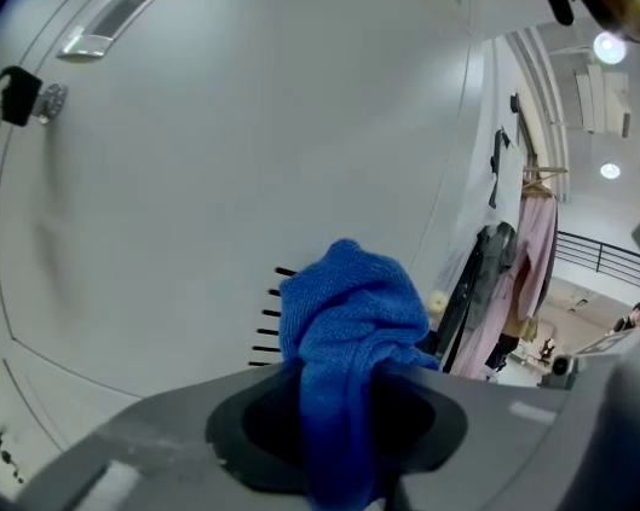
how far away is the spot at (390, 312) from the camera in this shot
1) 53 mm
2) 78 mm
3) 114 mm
2
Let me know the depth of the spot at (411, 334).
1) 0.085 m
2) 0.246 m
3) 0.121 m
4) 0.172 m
1
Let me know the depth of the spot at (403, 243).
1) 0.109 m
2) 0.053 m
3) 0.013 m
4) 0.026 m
1
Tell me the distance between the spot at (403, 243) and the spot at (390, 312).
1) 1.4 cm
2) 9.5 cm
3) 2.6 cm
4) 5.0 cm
4
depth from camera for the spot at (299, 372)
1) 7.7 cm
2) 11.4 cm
1
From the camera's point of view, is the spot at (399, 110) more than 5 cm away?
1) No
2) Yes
2
